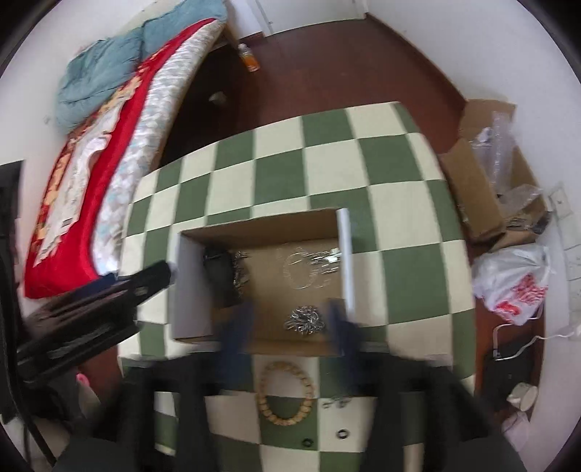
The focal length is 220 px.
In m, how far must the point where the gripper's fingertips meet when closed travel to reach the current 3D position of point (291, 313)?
0.120

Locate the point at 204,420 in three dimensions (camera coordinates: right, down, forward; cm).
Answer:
(-2.3, 4.7, 4.3)

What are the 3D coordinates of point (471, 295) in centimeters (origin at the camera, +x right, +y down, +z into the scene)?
(20.7, 5.5, 18.6)

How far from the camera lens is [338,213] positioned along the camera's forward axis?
0.186 metres

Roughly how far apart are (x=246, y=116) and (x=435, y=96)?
0.997 m

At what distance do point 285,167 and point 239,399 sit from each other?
31.7 centimetres

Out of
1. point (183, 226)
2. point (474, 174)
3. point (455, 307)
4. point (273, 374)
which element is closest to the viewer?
point (455, 307)

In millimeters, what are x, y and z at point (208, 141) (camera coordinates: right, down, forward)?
(-430, -559, 1048)

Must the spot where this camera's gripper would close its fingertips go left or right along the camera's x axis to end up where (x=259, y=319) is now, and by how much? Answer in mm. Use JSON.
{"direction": "left", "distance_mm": 36}

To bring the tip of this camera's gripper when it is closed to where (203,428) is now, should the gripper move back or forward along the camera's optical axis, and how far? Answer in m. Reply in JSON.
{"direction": "back", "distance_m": 0.089}

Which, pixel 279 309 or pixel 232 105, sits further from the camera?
pixel 232 105

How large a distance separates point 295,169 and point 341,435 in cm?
34.5

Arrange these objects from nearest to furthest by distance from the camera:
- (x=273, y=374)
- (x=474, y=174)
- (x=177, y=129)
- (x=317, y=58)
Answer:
(x=273, y=374) < (x=474, y=174) < (x=317, y=58) < (x=177, y=129)

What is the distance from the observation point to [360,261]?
0.236 metres

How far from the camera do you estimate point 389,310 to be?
0.699 ft

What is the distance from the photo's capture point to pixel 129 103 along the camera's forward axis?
21.57 inches

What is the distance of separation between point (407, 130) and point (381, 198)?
12.7 centimetres

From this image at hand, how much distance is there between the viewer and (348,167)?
27.0 cm

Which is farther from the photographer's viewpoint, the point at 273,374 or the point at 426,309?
the point at 273,374

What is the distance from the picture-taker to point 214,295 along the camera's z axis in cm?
27.7

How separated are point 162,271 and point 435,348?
10.39 inches

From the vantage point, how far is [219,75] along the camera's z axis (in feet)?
4.228

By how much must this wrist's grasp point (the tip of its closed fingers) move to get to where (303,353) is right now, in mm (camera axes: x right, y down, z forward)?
(10, 51, 39)

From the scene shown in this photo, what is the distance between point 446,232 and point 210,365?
0.859ft

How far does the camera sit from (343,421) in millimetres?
190

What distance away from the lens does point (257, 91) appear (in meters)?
1.069

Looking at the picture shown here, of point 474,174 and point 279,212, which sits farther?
point 474,174
